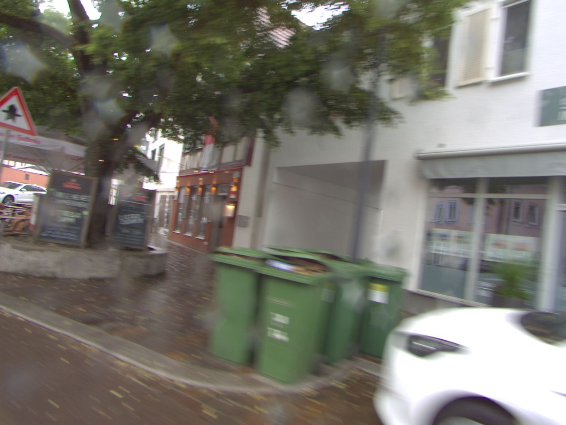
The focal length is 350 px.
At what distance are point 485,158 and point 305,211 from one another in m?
6.28

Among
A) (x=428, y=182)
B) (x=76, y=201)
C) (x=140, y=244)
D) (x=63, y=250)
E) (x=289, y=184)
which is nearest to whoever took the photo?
(x=63, y=250)

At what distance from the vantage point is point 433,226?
742cm

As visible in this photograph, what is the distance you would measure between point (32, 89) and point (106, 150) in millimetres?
3732

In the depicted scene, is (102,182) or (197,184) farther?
(197,184)

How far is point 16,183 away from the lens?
24.2m

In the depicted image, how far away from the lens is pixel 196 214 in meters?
13.8

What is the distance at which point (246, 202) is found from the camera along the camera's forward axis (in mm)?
11185

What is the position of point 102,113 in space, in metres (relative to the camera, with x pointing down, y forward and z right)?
(-2.01, 7.59, -3.82)

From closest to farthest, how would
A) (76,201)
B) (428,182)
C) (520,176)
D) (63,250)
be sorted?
(520,176)
(63,250)
(76,201)
(428,182)

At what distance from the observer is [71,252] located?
6.08m

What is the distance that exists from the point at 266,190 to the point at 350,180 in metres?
2.65

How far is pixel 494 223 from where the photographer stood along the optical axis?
39.3 ft

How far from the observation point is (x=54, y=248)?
20.6 feet

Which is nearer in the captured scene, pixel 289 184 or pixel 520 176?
pixel 520 176

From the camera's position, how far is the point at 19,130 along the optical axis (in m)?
6.30

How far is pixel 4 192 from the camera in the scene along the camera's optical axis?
22.5m

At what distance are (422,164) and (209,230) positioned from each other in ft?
26.3

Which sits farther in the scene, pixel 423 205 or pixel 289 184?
pixel 289 184

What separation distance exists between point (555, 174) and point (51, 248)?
27.1 ft

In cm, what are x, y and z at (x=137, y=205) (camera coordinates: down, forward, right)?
(-14, 775, -318)

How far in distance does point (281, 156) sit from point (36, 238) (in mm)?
6407

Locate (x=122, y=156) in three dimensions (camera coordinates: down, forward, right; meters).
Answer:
(-1.16, 7.68, -3.45)
